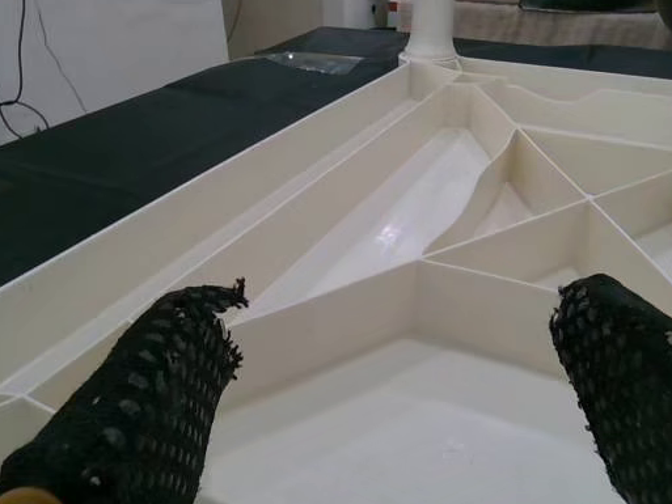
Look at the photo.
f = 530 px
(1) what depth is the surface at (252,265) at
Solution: 22.4 cm
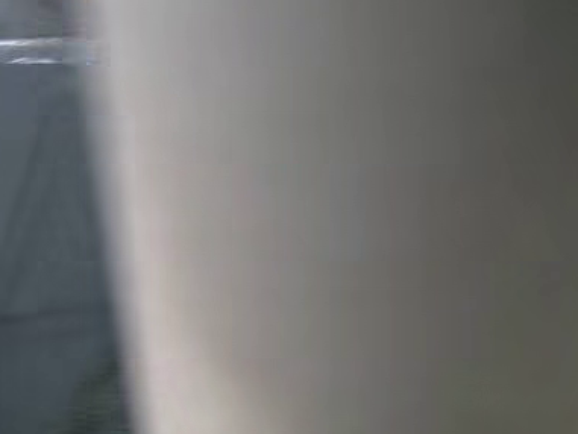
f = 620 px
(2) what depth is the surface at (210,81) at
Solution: 4.6 cm
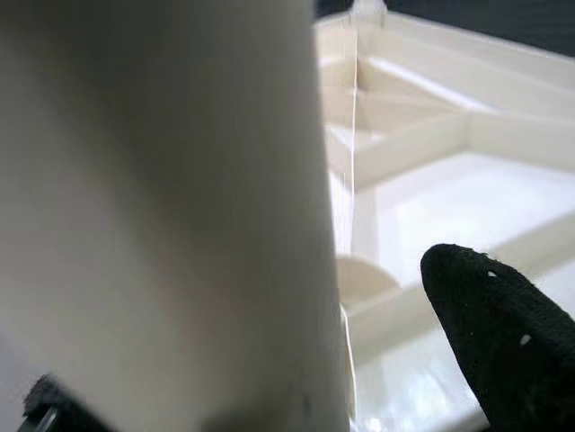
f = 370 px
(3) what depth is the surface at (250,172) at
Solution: 5.5 cm
